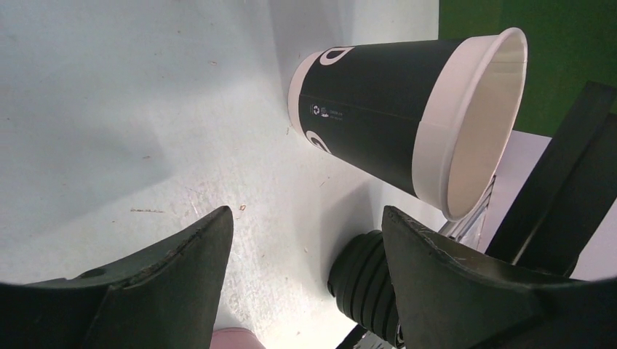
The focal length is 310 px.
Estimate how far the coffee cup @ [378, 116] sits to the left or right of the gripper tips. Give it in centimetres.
Right 3.3 cm
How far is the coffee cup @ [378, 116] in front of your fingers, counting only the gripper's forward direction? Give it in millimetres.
29 mm
